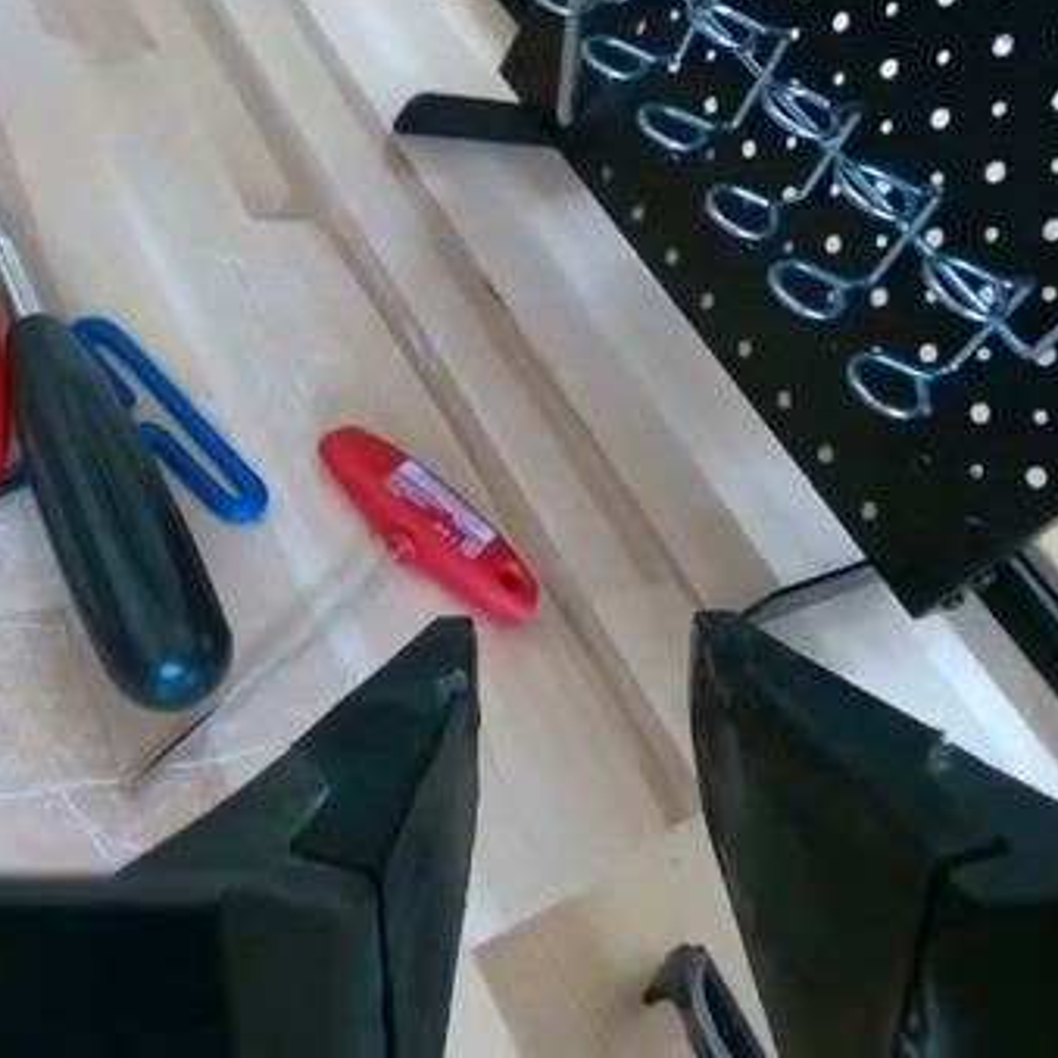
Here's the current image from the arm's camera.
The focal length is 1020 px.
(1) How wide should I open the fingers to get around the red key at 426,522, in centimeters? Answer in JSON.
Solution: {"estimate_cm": 2.5}
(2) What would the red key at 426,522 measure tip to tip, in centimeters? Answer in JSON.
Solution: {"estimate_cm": 7.9}
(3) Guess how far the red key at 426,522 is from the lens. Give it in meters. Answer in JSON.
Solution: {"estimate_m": 0.284}
